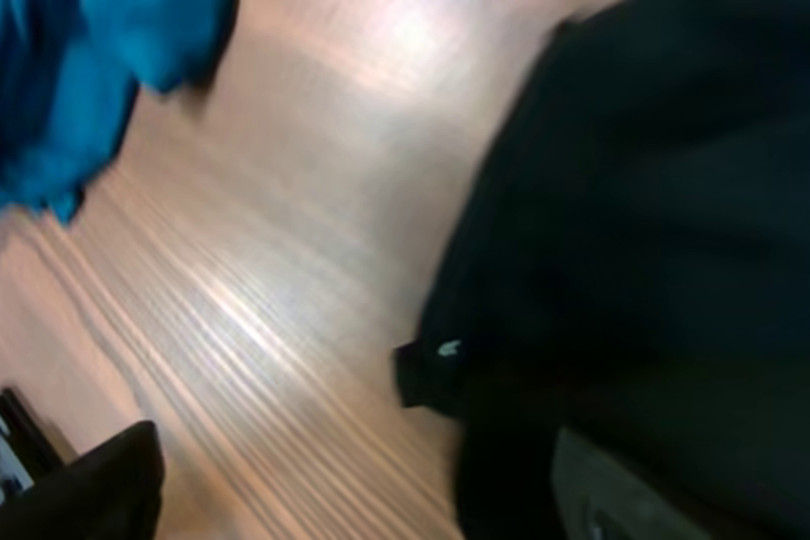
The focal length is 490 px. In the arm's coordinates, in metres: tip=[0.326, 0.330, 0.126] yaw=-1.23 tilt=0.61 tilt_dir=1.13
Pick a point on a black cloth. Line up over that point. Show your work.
Black cloth: pixel (638, 314)
Going straight down, the gripper lands at: (494, 352)
Offset right in the image ≈ 0.050 m
Offset up in the image ≈ 0.019 m
Image right, in the arm's axes = (cos(yaw), sin(yaw)) = (cos(-1.23), sin(-1.23)) = (0.334, -0.942)
Image up, in the arm's axes = (-sin(yaw), cos(yaw)) = (0.942, 0.334)
Move = offset right × image right + offset up × image up = 0.050 × (0.334, -0.942) + 0.019 × (0.942, 0.334) = (0.035, -0.041) m
Target = tip + move = (0.326, 0.330) + (0.035, -0.041) = (0.361, 0.289) m
Length of the move = √(0.035² + (-0.041)²) = 0.054 m
Lined up to begin with (within 0.02 m)? 0.054 ≥ 0.02, so no
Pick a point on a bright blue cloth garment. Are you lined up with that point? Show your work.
Bright blue cloth garment: pixel (24, 96)
Going straight down, the gripper lands at: (494, 352)
Offset right in the image ≈ -0.336 m
Offset up in the image ≈ 0.154 m
Image right, in the arm's axes = (cos(yaw), sin(yaw)) = (cos(-1.23), sin(-1.23)) = (0.334, -0.942)
Image up, in the arm's axes = (-sin(yaw), cos(yaw)) = (0.942, 0.334)
Move = offset right × image right + offset up × image up = -0.336 × (0.334, -0.942) + 0.154 × (0.942, 0.334) = (0.033, 0.368) m
Target = tip + move = (0.326, 0.330) + (0.033, 0.368) = (0.359, 0.698) m
Length of the move = √(0.033² + 0.368²) = 0.369 m
Lined up (within 0.02 m)? 0.369 ≥ 0.02, so no
